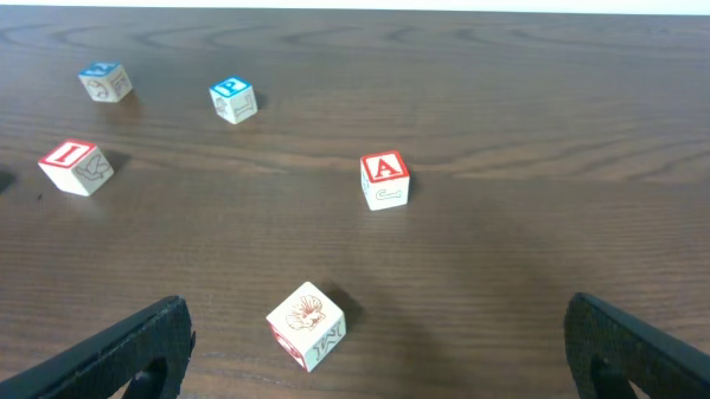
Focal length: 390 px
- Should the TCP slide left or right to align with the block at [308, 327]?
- Left
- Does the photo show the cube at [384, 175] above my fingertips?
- Yes
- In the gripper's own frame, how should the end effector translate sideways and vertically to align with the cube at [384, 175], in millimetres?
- Right: 8 mm / down: 39 mm
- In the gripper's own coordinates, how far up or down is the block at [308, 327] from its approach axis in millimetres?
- Down: 80 mm
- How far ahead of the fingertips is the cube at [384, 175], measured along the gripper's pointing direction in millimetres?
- 184 mm
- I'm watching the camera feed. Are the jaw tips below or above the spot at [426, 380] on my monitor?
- Above
